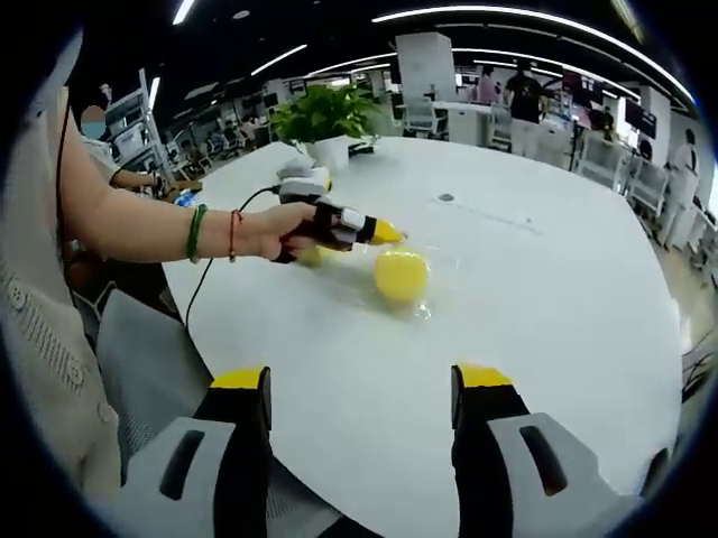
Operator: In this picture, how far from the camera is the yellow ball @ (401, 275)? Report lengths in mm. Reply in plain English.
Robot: The yellow ball @ (401, 275) sits 312 mm from the camera.
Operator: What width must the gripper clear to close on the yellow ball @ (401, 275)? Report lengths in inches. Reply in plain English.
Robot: The estimated width of the yellow ball @ (401, 275) is 2.8 in.
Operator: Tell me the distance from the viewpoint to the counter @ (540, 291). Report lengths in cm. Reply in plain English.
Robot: Seen from the camera, the counter @ (540, 291) lies at a depth of 29.8 cm.
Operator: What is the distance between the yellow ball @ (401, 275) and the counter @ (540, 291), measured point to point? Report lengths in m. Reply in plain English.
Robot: As the crow flies, the yellow ball @ (401, 275) to the counter @ (540, 291) is 0.235 m.
